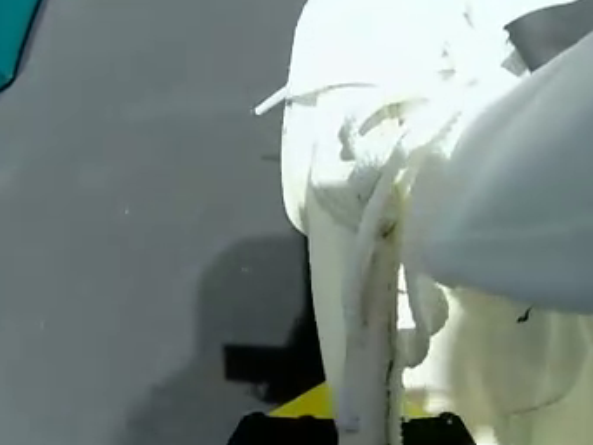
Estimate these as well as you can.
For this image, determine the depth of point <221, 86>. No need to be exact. Close to 0.18 m.
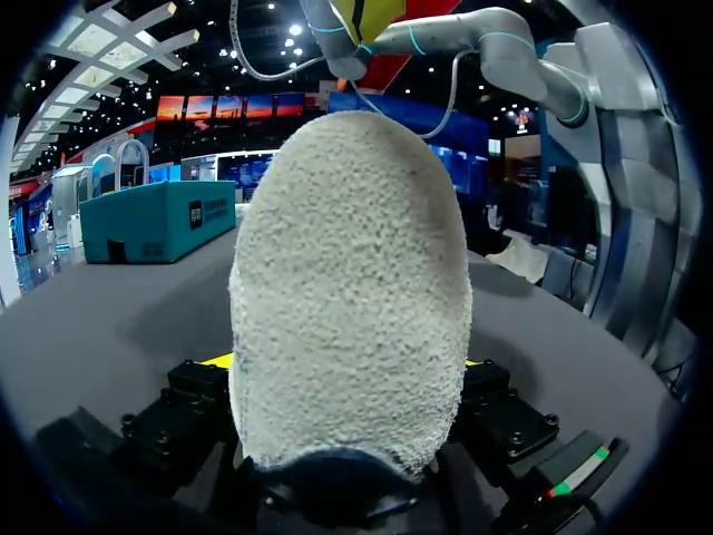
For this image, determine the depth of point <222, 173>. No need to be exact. Close to 4.56 m.
